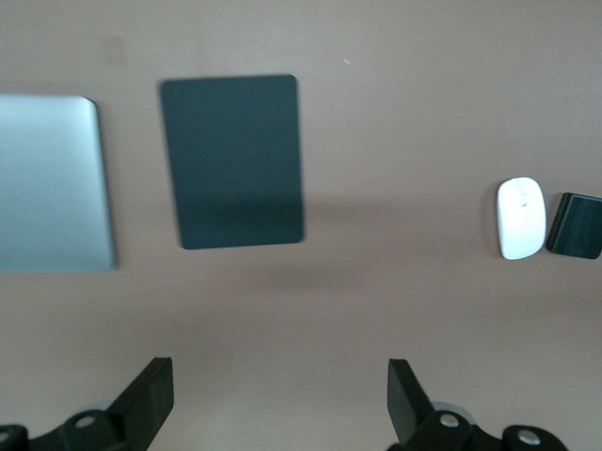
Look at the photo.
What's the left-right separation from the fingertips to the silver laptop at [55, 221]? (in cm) left: 29.7
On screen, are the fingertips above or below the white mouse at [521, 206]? below
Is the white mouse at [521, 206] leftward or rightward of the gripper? right
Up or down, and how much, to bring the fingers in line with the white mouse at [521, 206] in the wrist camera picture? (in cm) up: 6.5
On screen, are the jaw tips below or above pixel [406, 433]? above
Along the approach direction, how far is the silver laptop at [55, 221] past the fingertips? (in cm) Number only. 28.6
